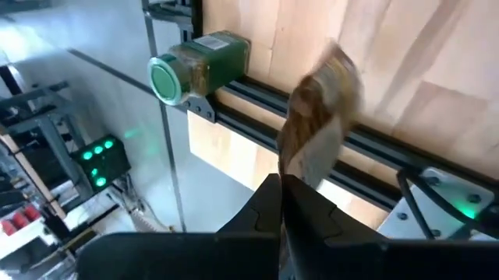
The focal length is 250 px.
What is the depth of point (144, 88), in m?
2.045
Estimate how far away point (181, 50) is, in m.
0.227
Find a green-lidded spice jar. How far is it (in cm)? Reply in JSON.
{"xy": [203, 63], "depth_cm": 22.7}
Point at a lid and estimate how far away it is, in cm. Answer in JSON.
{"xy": [165, 68], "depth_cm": 21.2}
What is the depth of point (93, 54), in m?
2.231
